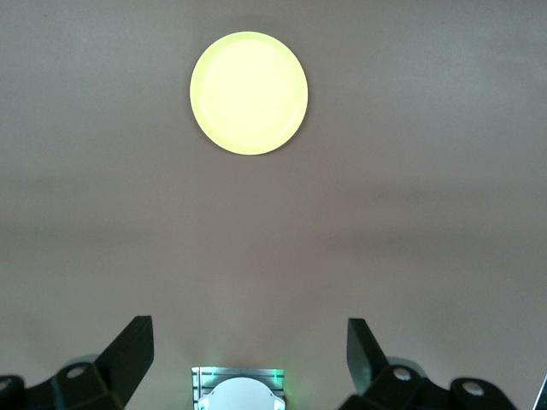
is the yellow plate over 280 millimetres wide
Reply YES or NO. NO
